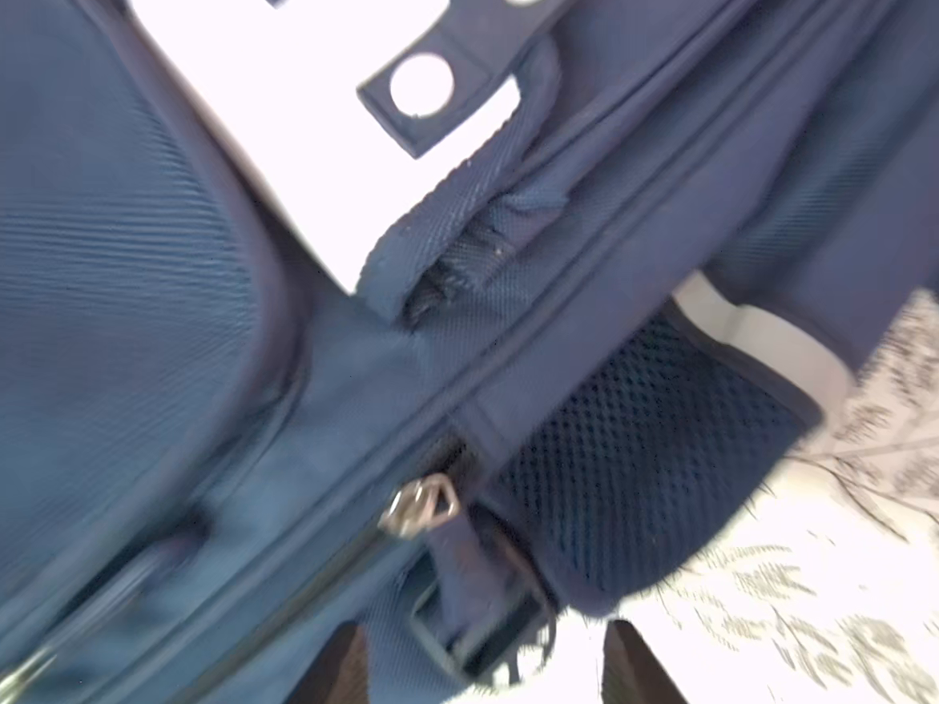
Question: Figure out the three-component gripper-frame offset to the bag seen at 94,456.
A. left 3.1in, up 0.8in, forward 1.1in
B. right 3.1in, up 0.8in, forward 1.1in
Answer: A.

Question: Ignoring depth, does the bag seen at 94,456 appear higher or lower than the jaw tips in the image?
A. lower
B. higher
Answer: B.

